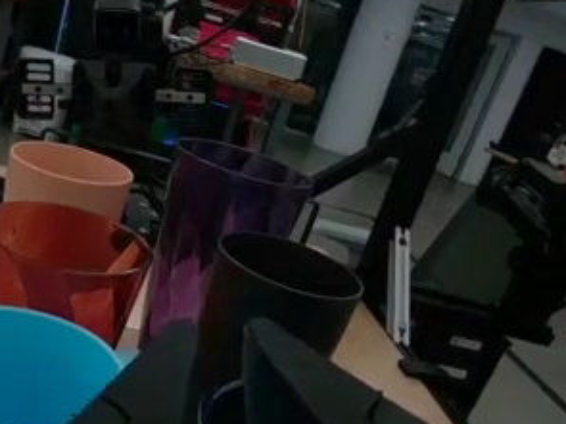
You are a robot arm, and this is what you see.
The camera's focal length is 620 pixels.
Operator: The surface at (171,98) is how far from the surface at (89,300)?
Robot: 0.336 metres.
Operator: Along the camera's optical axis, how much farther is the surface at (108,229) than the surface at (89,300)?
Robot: 0.059 metres.
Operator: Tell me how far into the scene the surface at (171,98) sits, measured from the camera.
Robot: 0.587 metres.
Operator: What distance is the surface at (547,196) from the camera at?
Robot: 0.931 metres.
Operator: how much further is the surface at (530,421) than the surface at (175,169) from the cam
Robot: 2.503 metres.
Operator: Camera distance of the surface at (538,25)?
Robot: 5.673 metres.
